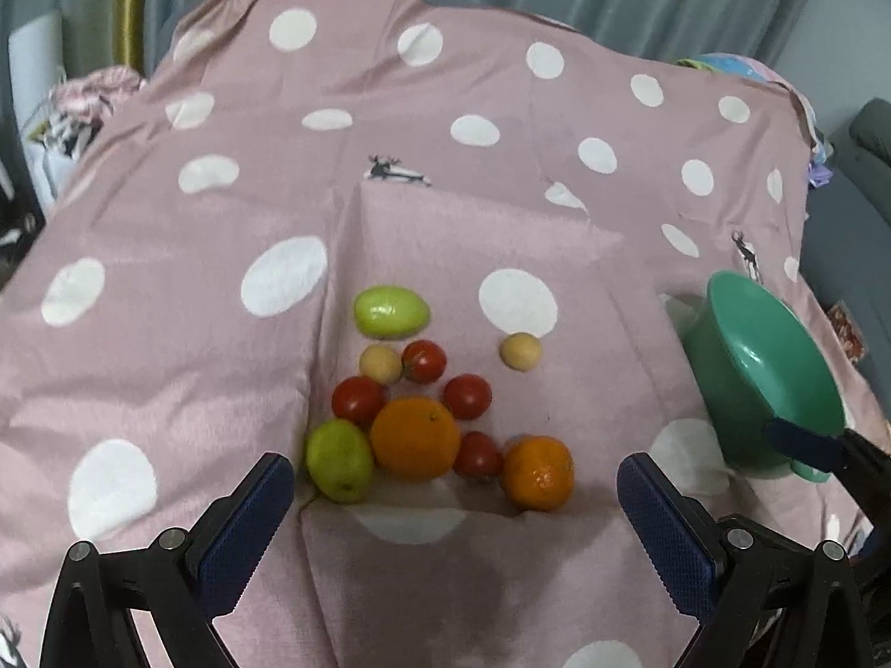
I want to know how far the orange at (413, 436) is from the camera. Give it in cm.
Approx. 18.1 centimeters.
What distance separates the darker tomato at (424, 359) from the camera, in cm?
Approx. 23.2 centimeters.
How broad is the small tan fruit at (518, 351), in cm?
Approx. 2.8 centimeters.
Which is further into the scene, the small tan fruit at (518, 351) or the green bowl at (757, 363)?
The green bowl.
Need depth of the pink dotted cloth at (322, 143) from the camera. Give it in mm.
Approx. 395 millimeters.
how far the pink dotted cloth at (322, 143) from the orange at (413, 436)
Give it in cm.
Approx. 37.8 centimeters.
